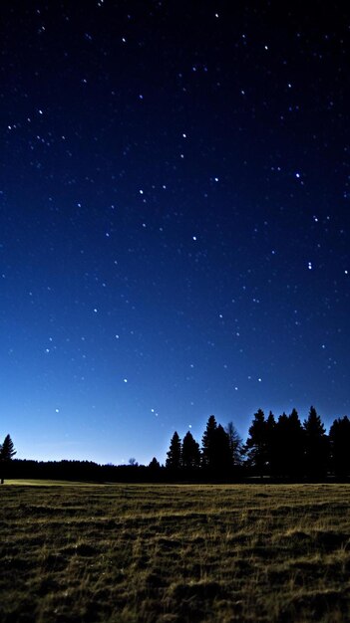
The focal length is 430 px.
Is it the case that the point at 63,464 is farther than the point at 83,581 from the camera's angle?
Yes

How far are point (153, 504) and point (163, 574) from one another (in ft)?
41.4

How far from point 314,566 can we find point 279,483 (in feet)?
154

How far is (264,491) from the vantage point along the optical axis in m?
29.0

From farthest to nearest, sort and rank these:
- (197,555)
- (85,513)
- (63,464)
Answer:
(63,464) → (85,513) → (197,555)

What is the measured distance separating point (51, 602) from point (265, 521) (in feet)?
31.9

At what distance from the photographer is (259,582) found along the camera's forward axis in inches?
361

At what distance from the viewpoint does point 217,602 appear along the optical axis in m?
8.09

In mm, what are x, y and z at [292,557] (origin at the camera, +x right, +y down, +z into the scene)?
(3035, 6366, 11055)

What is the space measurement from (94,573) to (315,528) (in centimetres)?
789

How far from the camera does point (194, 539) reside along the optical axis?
12.9 metres

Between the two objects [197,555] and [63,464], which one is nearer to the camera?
[197,555]

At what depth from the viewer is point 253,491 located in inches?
1148

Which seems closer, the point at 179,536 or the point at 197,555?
the point at 197,555

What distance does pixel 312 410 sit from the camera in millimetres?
76000

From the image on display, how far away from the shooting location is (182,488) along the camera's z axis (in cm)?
3481

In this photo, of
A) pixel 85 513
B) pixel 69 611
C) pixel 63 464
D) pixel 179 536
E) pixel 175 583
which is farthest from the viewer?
pixel 63 464

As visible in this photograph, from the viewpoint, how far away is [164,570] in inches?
392

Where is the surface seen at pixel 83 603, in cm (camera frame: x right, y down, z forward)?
(-170, 541, 792)

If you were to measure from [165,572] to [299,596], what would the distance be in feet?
10.2

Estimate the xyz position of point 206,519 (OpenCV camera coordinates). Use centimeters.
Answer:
(120, 787, 1614)

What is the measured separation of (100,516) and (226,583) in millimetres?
10094

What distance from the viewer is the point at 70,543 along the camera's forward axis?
1223 centimetres
